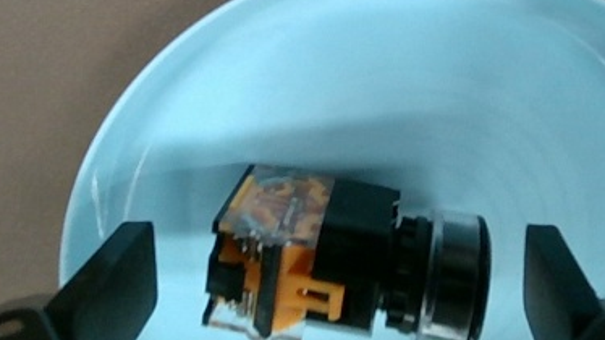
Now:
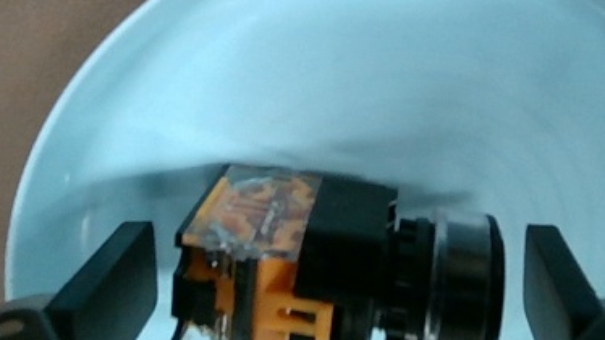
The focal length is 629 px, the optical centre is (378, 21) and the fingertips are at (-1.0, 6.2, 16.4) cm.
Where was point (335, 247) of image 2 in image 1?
[347, 238]
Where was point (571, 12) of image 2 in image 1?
[556, 42]
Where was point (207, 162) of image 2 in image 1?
[236, 161]
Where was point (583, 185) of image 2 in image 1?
[562, 192]
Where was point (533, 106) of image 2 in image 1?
[519, 122]
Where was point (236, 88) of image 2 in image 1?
[263, 98]
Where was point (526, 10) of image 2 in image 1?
[516, 39]
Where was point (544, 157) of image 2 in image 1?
[528, 167]
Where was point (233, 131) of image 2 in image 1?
[259, 136]
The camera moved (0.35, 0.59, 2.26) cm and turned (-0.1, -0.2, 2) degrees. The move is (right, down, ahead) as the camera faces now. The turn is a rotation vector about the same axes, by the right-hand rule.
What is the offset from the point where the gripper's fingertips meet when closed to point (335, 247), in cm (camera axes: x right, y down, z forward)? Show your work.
Match in image 1: (347, 238)
Lens distortion: small
Without the rotation = (347, 238) rotated by (0.1, 0.2, -2) degrees = (357, 238)
Shift in x = 357 - 335 = 22 px
Pixels from centre = 357 - 378 = -21 px
Depth = (focal length * move right - pixels from centre * move ahead) / shift = (629 * 0.35 - (-21) * 2.26) / 22 = (220.15 - (-47.46)) / 22 = 267.61 / 22 = 12.2 cm
Right of the camera = (x - centre x) * depth / focal length = (335 - 378) * 12.2 / 629 = -0.8 cm
Down from the camera = (y - centre y) * depth / focal length = (247 - 21) * 12.2 / 629 = 4.4 cm
From the fingertips = (right, down, depth) - fingertips = (-0.8, 4.4, 12.2) - (-1.0, 6.2, 16.4) = (0.2, -1.8, -4.2) cm
Would closing now pinch that exact spot? no
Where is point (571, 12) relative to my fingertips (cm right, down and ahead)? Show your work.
Match in image 1: (556, 42)
Lens distortion: small
Without the rotation = (556, 42) rotated by (0.1, 0.2, -2) degrees = (559, 35)
Shift in y = 35 - 12 = 23 px
Pixels from centre = 35 - 21 = 14 px
Depth = (focal length * move down - pixels from centre * move ahead) / shift = (629 * 0.59 - 14 * 2.26) / 23 = (371.11 - 31.64) / 23 = 339.47 / 23 = 14.8 cm
Right of the camera = (x - centre x) * depth / focal length = (571 - 378) * 14.8 / 629 = 4.5 cm
Down from the camera = (y - centre y) * depth / focal length = (12 - 21) * 14.8 / 629 = -0.2 cm
From the fingertips = (right, down, depth) - fingertips = (4.5, -0.2, 14.8) - (-1.0, 6.2, 16.4) = (5.5, -6.4, -1.6) cm
Would closing now pinch that exact spot? no
